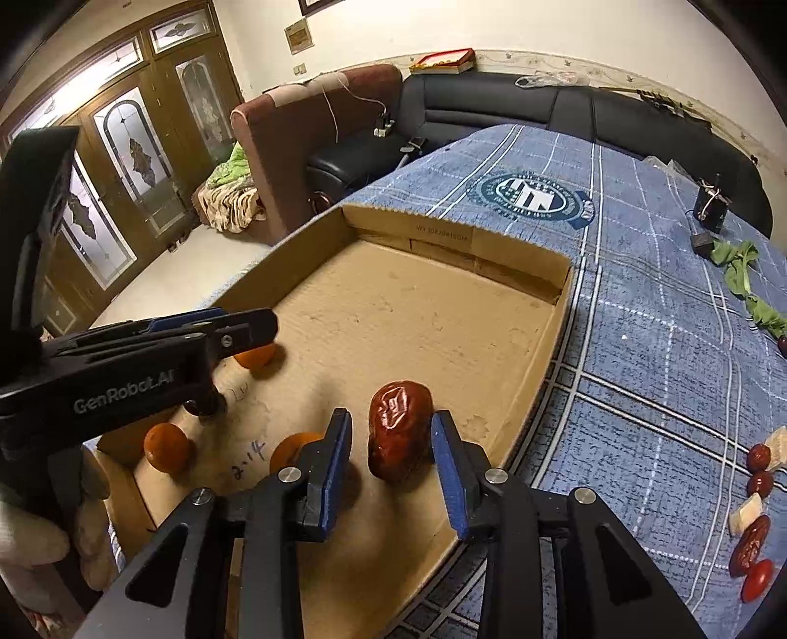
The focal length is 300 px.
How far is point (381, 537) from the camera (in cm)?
11.7
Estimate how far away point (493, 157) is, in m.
0.36
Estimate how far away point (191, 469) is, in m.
0.15
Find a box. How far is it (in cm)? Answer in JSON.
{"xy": [378, 296], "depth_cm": 21.6}
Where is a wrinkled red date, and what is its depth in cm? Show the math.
Pixel: (400, 409)
Opposite edges: (399, 481), (401, 381)
Span in pixels = sqrt((401 - 399)^2 + (481 - 381)^2) = 100 px
Real span ≈ 4.5 cm
Depth = focal length * real span / span in pixels = 300 * 4.5 / 100 = 13.5 cm
